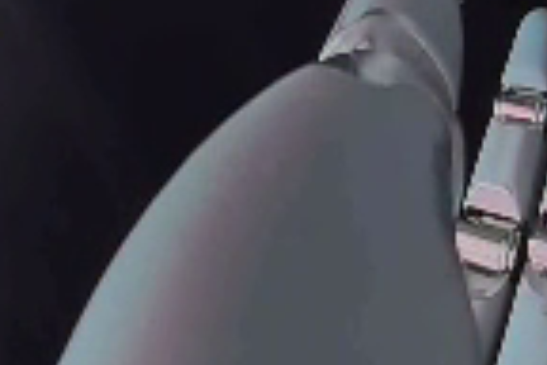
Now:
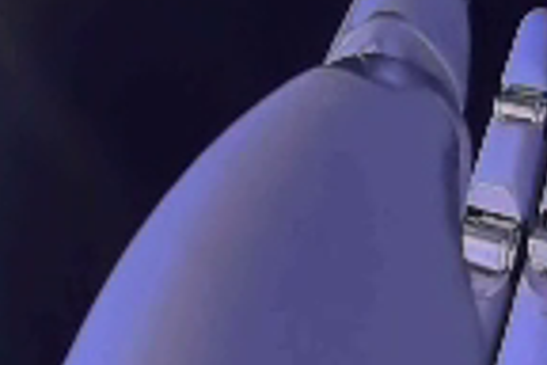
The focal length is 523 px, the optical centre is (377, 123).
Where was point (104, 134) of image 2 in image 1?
[112, 98]
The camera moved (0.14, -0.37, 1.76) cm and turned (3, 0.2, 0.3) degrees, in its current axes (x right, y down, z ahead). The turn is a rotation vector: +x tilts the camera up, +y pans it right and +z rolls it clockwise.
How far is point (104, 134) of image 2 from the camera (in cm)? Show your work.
Same point in image 1: (112, 98)
Lens distortion: too large to triangulate
Depth ≈ 72.6 cm
